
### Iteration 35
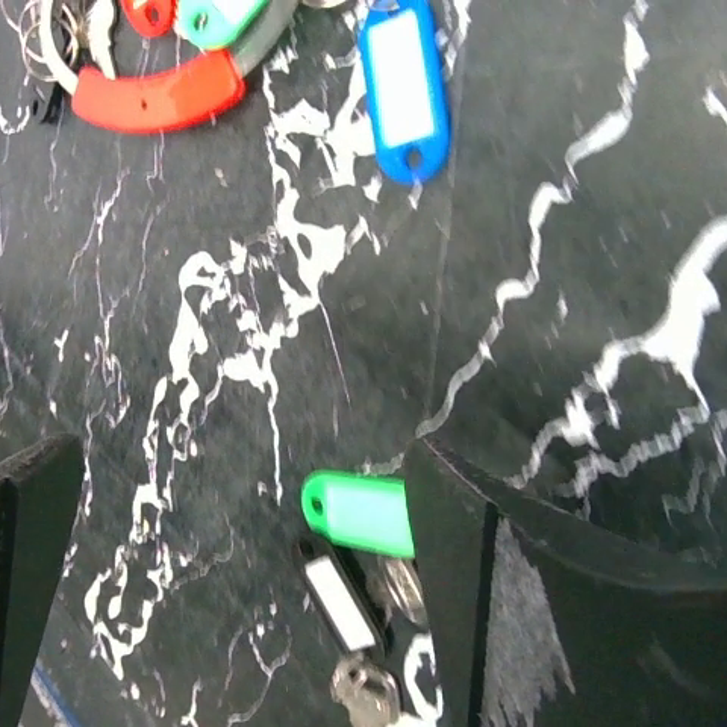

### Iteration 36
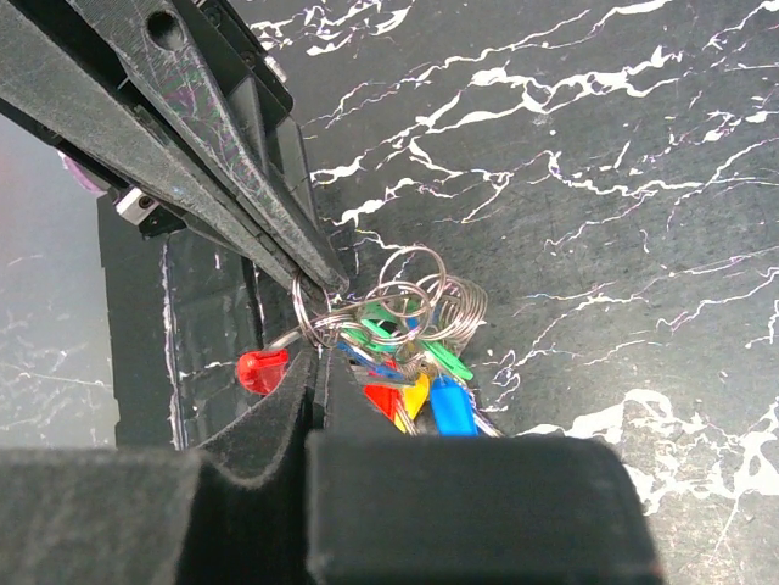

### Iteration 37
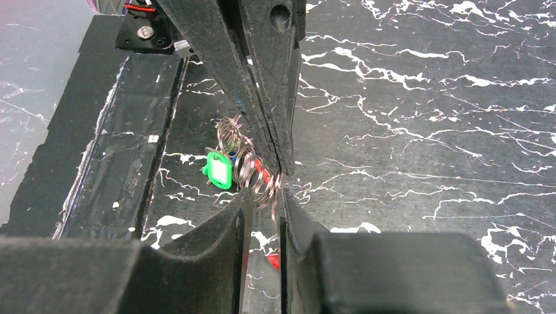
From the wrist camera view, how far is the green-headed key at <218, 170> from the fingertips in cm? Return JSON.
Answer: {"result_cm": 9.9}
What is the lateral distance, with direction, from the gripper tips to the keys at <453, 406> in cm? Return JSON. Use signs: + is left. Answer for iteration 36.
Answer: {"left_cm": -6.4}
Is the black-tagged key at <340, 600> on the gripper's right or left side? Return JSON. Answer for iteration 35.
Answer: {"result": "right"}
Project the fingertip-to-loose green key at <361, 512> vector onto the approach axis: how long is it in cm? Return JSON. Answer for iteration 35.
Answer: {"result_cm": 1.3}
